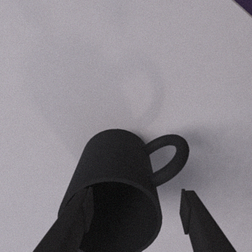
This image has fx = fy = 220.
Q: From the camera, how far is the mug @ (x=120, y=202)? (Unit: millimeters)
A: Somewhere near 212 mm.
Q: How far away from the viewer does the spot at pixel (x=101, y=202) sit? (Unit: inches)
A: Estimated at 8.2 in.
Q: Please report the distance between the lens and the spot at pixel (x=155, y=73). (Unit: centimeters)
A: Around 19.7 cm.
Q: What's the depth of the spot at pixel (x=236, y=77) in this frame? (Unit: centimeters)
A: About 19.8 cm.
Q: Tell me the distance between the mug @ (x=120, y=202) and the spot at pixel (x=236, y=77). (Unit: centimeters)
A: About 16.4 cm apart.
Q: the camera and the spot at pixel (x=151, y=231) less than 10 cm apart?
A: no
